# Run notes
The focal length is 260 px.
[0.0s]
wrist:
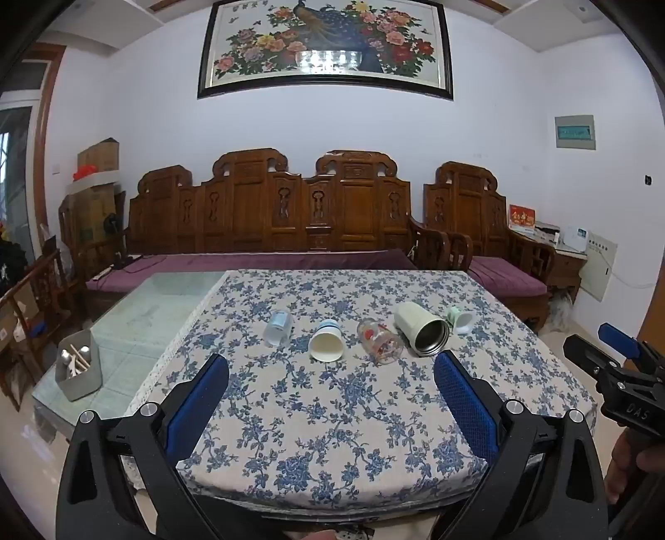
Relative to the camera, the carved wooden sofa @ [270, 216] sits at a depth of 157cm.
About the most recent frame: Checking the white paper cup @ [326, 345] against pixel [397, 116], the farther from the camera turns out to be pixel [397, 116].
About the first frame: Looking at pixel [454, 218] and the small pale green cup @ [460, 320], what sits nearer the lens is the small pale green cup @ [460, 320].
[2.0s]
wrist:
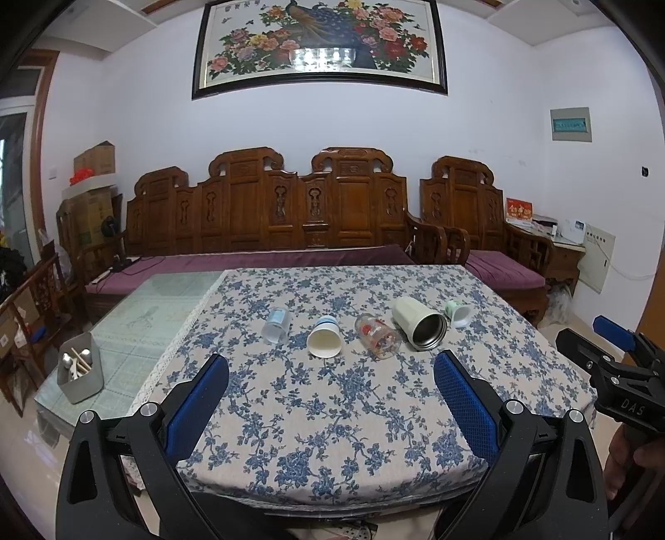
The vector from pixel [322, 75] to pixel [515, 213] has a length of 174cm.
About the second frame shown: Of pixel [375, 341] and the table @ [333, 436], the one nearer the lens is the table @ [333, 436].
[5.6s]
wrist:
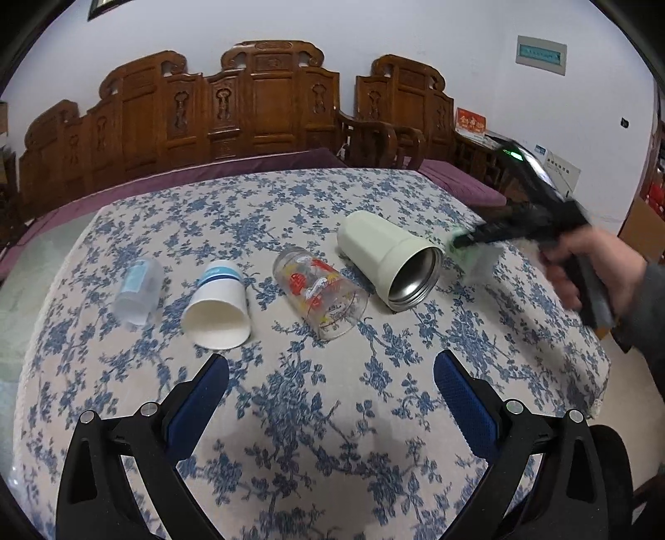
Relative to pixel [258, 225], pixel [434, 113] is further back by 84cm.
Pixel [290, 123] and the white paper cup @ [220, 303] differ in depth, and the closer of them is the white paper cup @ [220, 303].
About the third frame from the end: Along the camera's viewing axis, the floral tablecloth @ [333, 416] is 38cm out.
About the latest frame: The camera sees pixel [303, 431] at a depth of 20cm.
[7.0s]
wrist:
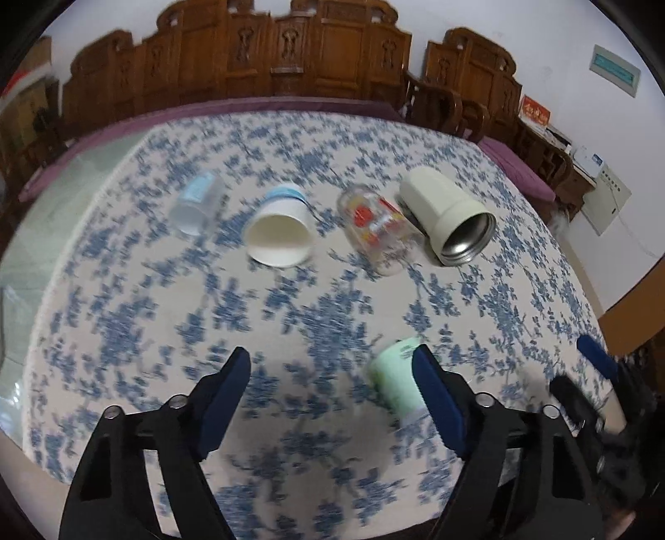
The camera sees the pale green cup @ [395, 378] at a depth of 18cm.
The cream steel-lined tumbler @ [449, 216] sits 26cm from the camera.
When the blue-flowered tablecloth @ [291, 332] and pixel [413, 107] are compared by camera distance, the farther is pixel [413, 107].
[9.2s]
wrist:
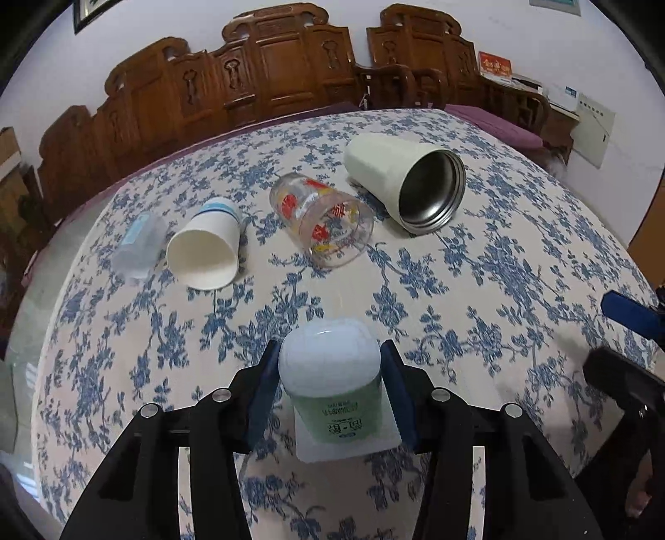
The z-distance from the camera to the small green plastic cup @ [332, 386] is 10cm.
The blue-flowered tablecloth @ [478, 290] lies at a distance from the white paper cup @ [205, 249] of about 25cm.
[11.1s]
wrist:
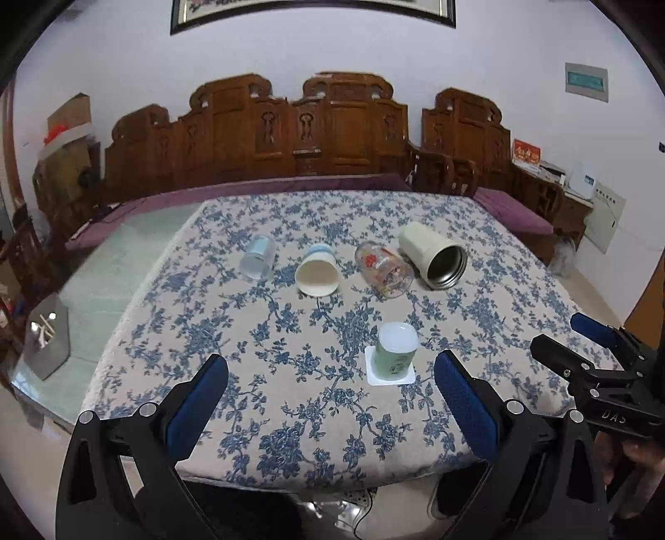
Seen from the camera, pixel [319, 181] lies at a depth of 126cm.
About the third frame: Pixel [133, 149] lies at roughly 87cm from the camera.
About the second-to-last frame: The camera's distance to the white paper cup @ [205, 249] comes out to 21cm.
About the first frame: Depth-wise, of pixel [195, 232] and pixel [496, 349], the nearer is pixel [496, 349].
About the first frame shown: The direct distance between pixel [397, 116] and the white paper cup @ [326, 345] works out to 160cm.
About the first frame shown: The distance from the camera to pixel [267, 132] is 145cm.
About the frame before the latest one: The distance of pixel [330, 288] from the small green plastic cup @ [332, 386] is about 13cm.
